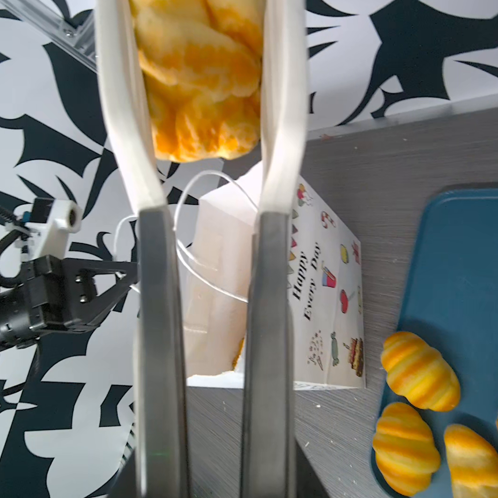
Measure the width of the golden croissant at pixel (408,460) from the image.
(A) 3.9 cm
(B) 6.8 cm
(B) 6.8 cm
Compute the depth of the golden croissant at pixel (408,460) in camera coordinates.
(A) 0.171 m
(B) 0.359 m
(B) 0.359 m
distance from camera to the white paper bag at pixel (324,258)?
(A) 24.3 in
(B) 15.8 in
(B) 15.8 in
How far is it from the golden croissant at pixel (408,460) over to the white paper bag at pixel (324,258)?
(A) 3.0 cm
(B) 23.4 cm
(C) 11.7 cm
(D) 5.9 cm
(B) 23.4 cm
